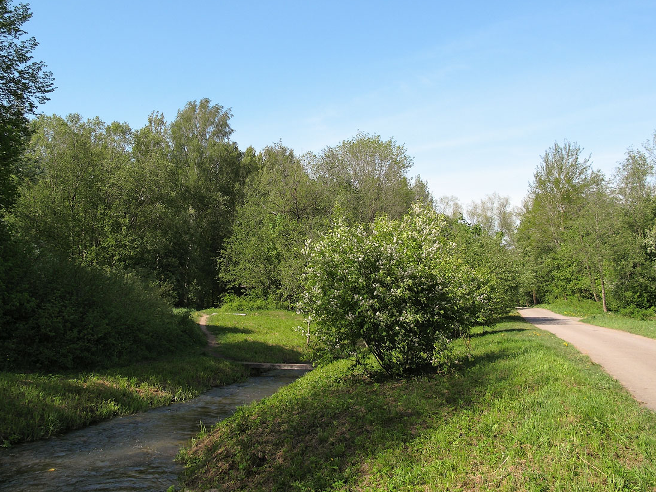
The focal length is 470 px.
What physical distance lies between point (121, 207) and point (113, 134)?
1426 cm

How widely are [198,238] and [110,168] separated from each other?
44.1 ft

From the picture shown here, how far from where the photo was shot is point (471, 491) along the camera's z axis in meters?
5.98

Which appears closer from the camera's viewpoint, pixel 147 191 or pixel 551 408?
pixel 551 408

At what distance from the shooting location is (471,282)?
13.8 metres

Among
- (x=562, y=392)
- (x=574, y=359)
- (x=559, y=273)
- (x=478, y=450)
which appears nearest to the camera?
(x=478, y=450)

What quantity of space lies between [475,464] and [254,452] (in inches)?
153

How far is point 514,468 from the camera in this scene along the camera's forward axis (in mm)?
6219

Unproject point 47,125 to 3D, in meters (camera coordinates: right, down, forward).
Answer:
(-22.94, -9.89, 37.89)

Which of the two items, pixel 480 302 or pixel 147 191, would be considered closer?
pixel 480 302

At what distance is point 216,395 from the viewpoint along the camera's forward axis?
16654 mm

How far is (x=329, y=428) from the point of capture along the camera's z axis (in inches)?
338

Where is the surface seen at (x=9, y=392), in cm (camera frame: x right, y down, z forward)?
(-829, 382, 1202)

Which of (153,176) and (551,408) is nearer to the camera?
(551,408)

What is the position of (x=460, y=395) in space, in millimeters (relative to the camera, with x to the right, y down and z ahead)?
(2589, 2938, 9452)

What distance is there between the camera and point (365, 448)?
25.0 ft

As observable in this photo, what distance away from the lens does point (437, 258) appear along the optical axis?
1206cm

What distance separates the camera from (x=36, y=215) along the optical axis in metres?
28.8

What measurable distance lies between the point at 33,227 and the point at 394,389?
88.0ft

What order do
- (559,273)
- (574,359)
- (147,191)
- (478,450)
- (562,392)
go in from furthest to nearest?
(559,273) > (147,191) > (574,359) > (562,392) > (478,450)

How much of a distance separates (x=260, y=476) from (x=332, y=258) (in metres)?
5.56

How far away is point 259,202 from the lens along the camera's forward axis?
41.0m

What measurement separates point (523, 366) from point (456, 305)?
1.99 m
